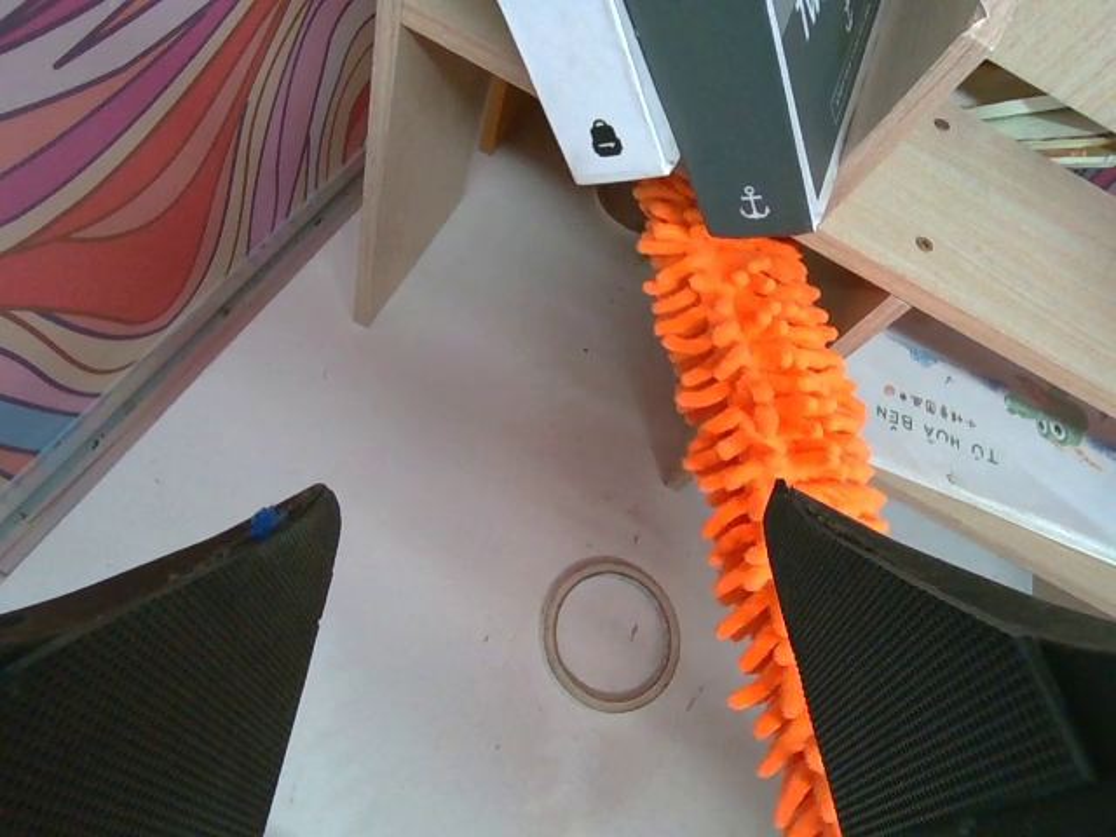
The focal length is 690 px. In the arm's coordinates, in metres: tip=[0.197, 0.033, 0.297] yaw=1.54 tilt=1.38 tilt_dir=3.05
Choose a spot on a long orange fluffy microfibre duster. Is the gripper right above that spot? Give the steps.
Long orange fluffy microfibre duster: pixel (773, 408)
Where the gripper would land: (408, 675)
Gap right in the image ≈ 0.115 m
Gap up in the image ≈ 0.078 m
Image right, in the arm's axes = (cos(yaw), sin(yaw)) = (cos(1.54), sin(1.54)) = (0.031, 1.000)
Image up, in the arm's axes = (-sin(yaw), cos(yaw)) = (-1.000, 0.031)
Move = gap right · image right + gap up · image up = 0.115 · (0.031, 1.000) + 0.078 · (-1.000, 0.031) = (-0.074, 0.117) m
New position = tip + move = (0.197, 0.033) + (-0.074, 0.117) = (0.123, 0.150) m
Distance to move = √((-0.074)² + 0.117²) = 0.138 m
Lined up (within 0.02 m)? 0.138 ≥ 0.02, so no
